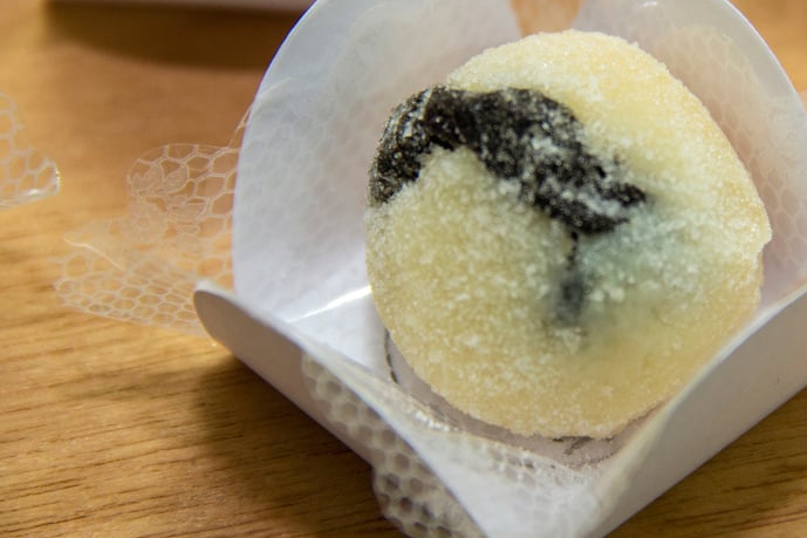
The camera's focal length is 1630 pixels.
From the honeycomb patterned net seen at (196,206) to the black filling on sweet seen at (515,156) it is 3.1 cm.
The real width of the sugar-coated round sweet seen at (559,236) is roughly 3.1 cm.
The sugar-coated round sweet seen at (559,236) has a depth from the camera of 12.6 cm.
